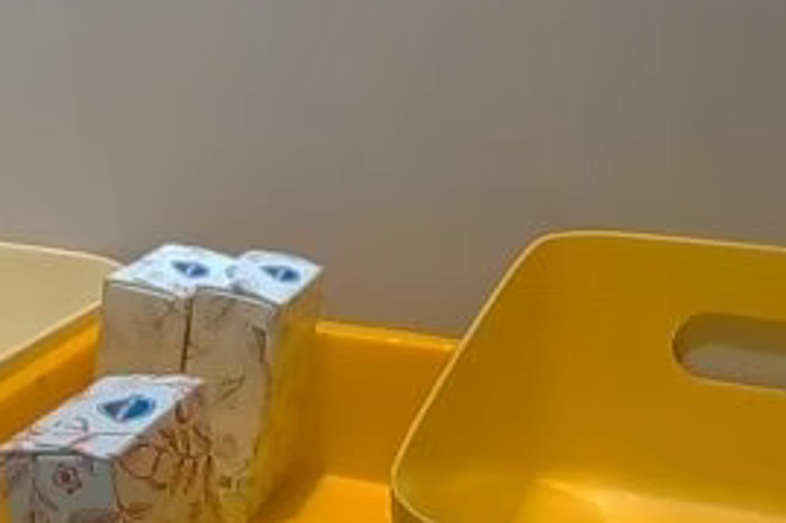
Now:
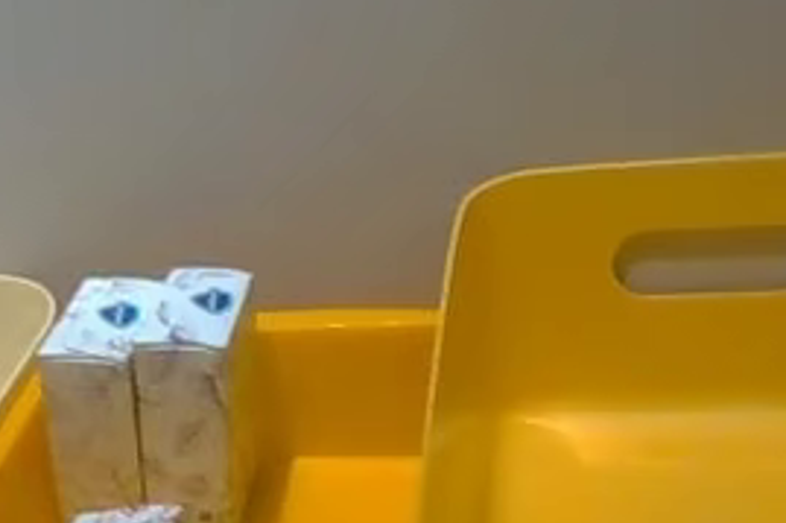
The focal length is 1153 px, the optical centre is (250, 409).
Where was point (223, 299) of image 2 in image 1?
[290, 274]
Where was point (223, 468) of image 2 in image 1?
[253, 434]
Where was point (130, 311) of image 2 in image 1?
[200, 268]
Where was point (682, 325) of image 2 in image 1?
[733, 416]
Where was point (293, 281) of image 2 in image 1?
[361, 308]
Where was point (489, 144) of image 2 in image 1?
[573, 200]
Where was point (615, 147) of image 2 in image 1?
[693, 223]
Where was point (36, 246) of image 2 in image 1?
[129, 231]
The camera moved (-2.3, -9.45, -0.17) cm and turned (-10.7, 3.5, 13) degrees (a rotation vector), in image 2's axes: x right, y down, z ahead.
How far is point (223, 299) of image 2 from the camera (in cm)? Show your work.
Match in image 1: (290, 274)
Lens distortion: small
With the camera's turn undone = (290, 274) rotated by (10.7, -3.5, -13) degrees = (162, 52)
Parallax in y = 52 - 299 = -247 px
Pixels from centre = 52 - 409 = -357 px
Depth = (focal length * move down - pixels from centre * move ahead) / parallax = (1153 * (-9.45) - (-357) * (-0.17)) / (-247) = (-10895.85 - 60.69) / (-247) = -10956.54 / (-247) = 44.4 cm
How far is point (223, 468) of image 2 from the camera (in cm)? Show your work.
Match in image 1: (253, 434)
Lens distortion: small
With the camera's turn undone = (253, 434) rotated by (10.7, -3.5, -13) degrees = (163, 225)
Parallax in y = 225 - 468 = -243 px
Pixels from centre = 225 - 409 = -184 px
Depth = (focal length * move down - pixels from centre * move ahead) / parallax = (1153 * (-9.45) - (-184) * (-0.17)) / (-243) = (-10895.85 - 31.28) / (-243) = -10927.13 / (-243) = 45.0 cm
